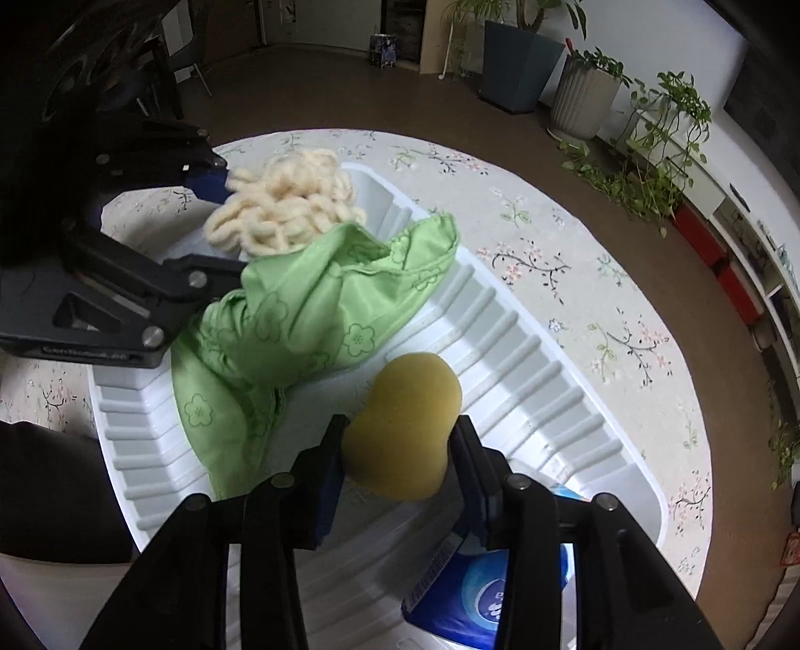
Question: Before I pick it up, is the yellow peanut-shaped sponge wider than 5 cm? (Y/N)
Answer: N.

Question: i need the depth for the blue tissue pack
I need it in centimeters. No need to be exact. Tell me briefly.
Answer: Somewhere near 8 cm.

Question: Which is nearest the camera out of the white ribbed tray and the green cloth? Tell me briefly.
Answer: The green cloth.

